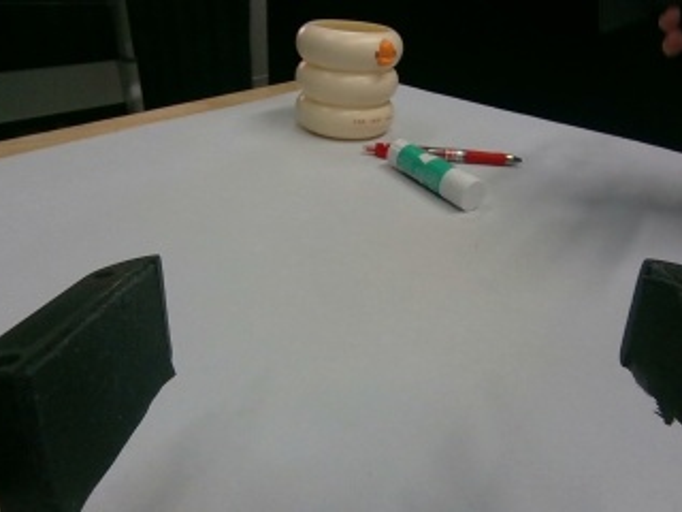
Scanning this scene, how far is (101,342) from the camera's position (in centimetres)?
7.0

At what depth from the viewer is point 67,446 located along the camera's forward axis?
0.209ft

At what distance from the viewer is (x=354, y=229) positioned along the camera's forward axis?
1.048 feet

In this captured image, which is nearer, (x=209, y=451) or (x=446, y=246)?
(x=209, y=451)

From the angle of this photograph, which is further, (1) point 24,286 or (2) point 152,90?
(2) point 152,90

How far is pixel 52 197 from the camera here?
0.33 m

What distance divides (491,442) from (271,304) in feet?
0.41

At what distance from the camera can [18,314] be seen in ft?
0.74

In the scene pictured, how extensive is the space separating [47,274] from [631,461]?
0.29m

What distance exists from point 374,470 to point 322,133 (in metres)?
0.36

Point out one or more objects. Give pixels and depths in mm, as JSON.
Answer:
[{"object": "holder", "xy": [348, 82], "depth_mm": 429}, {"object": "glue stick", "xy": [437, 173], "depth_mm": 360}, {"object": "pen", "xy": [469, 156], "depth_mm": 435}]

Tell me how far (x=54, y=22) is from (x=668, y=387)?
2.01 metres

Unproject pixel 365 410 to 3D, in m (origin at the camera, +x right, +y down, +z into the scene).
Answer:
(0.010, 0.064, 0.193)

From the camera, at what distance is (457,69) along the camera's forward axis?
105.6cm

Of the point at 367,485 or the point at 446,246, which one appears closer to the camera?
the point at 367,485

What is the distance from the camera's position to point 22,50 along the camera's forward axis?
5.106 feet

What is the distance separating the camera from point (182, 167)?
1.261 ft

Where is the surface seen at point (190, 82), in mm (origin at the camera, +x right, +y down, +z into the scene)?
(-766, -888, 2377)
